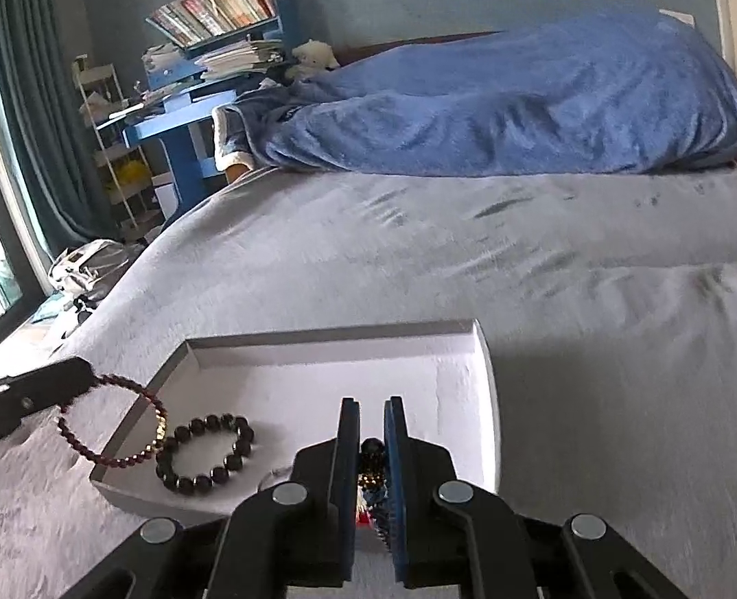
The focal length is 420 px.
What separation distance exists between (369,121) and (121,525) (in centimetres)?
99.9

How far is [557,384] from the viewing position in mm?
311

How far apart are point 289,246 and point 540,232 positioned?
38.2 centimetres

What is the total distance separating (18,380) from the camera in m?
0.137

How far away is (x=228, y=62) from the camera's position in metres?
1.184

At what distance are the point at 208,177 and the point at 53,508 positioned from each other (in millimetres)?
1940

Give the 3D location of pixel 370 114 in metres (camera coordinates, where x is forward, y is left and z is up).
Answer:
(1.009, -0.006, 0.472)

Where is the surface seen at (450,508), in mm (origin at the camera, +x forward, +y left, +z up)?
(68, -15, -37)

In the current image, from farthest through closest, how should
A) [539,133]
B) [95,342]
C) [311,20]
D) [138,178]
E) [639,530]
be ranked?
[138,178]
[311,20]
[539,133]
[95,342]
[639,530]

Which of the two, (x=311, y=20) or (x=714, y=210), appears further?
(x=311, y=20)

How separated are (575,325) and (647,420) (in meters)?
0.134

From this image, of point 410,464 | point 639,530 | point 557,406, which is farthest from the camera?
point 557,406

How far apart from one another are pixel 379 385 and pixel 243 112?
3.238 ft

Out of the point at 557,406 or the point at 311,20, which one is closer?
the point at 557,406

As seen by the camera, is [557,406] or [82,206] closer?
[557,406]

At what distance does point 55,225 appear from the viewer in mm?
1588

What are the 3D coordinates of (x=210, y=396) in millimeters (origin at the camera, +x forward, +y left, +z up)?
(377, 151, -92)

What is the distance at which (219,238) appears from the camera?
0.749 m

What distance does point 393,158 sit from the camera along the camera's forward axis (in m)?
0.984

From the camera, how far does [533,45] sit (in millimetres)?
948

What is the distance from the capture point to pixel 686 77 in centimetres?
63.6

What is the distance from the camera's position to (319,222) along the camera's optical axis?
0.736 metres

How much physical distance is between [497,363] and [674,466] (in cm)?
17.6
